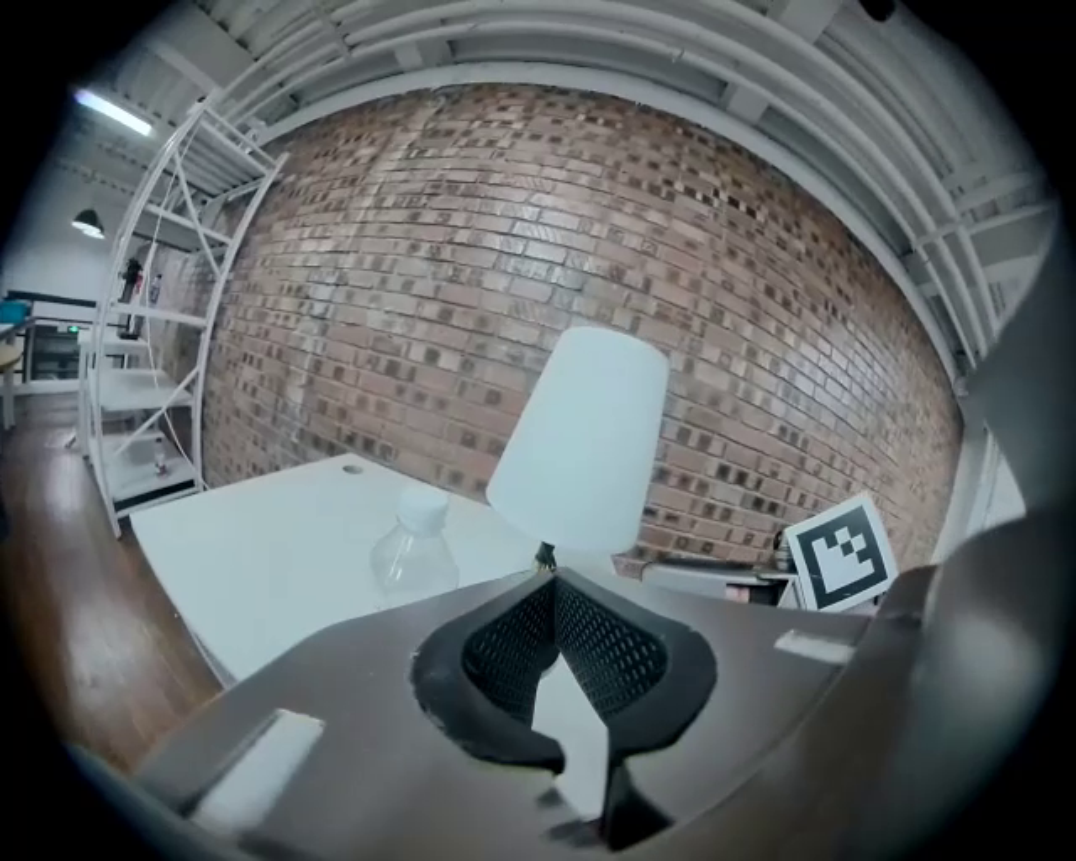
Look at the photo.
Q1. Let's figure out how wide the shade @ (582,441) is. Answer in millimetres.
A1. 118 millimetres

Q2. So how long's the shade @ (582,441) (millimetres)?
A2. 171 millimetres

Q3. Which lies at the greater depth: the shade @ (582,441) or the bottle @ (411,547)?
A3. The shade

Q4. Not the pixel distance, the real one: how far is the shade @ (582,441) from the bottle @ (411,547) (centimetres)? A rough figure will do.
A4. 14 centimetres

